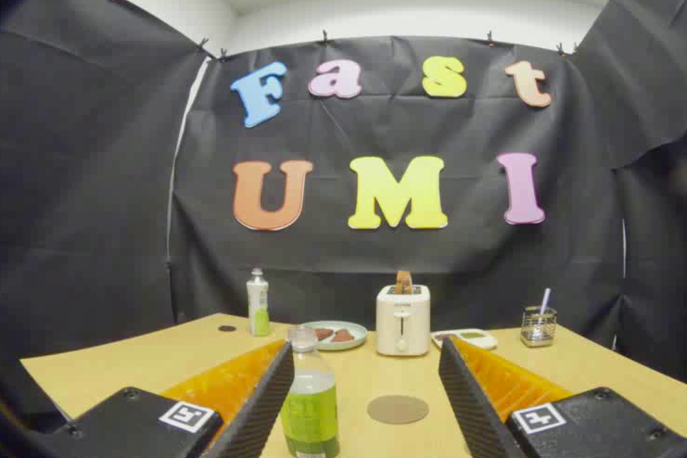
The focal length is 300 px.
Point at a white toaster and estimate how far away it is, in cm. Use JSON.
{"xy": [401, 319], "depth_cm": 60.8}
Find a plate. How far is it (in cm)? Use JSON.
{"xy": [335, 335], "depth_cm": 71.6}
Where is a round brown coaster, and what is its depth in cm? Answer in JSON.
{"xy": [398, 410], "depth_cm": 35.9}
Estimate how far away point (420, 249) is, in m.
0.929
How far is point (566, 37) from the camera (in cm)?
101.8
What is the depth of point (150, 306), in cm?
78.8
